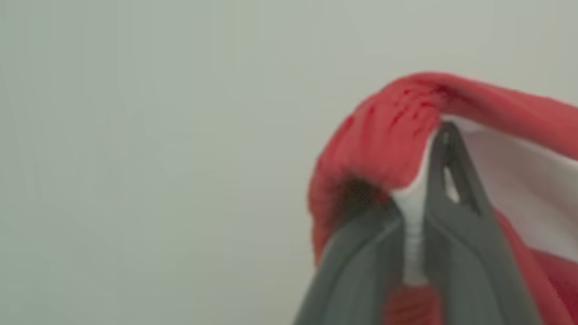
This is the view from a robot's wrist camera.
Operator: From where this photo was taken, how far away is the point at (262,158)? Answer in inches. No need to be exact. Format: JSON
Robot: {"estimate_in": 13}
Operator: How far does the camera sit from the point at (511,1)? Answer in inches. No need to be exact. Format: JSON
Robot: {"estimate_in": 13}
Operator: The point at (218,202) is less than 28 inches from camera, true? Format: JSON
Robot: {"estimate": true}
